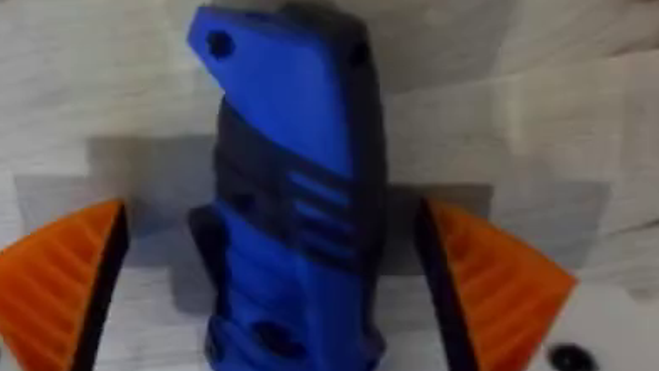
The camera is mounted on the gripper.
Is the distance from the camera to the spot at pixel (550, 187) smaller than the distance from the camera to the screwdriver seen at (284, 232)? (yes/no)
no
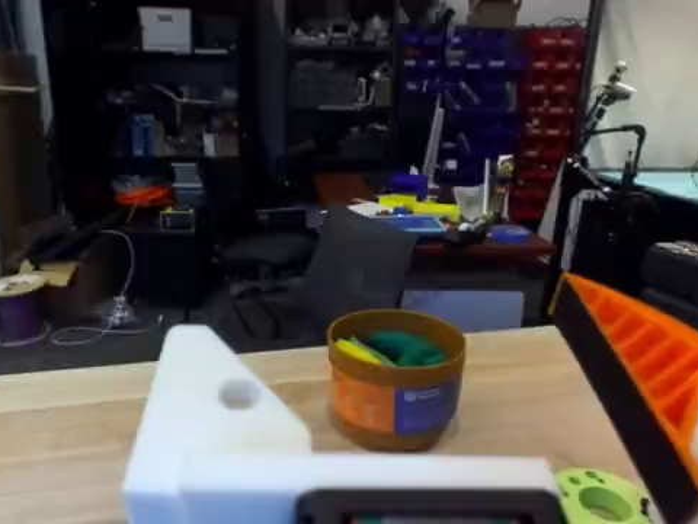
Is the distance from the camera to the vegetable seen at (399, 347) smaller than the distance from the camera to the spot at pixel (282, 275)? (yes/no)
yes
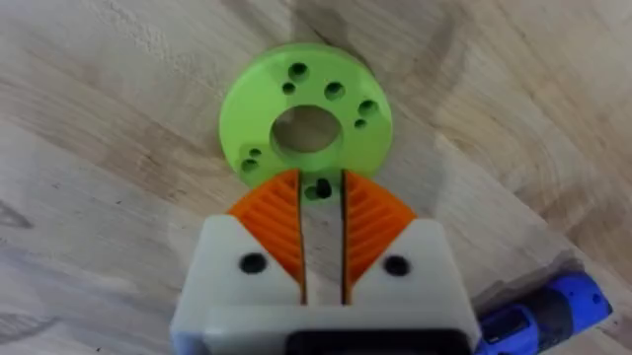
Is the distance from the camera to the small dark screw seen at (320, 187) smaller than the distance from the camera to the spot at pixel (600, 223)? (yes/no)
yes
